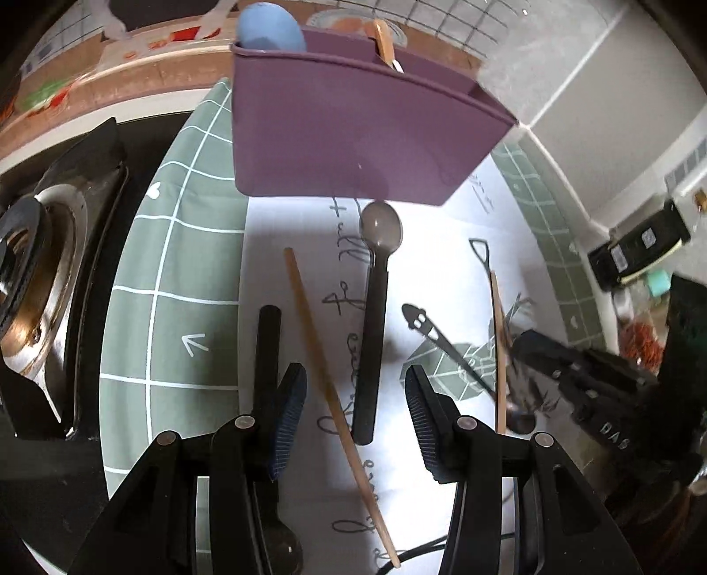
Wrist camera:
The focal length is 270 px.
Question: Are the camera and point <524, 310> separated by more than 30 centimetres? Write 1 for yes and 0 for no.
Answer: 0

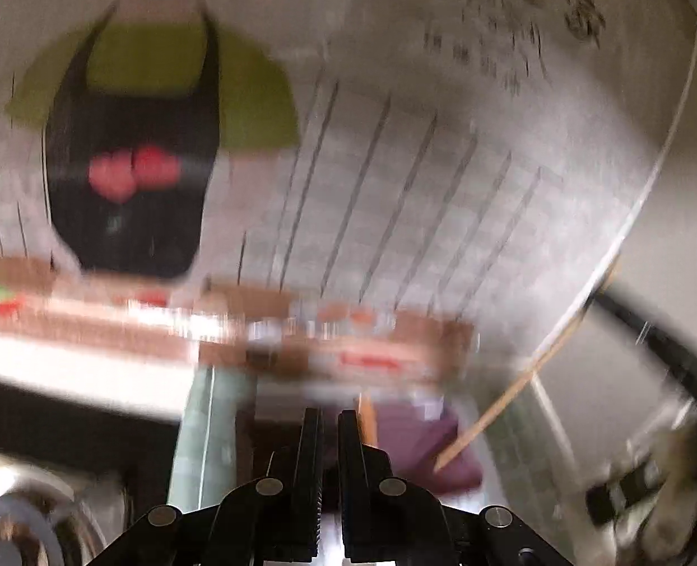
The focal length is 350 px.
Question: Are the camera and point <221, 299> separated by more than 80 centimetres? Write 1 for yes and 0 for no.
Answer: 0

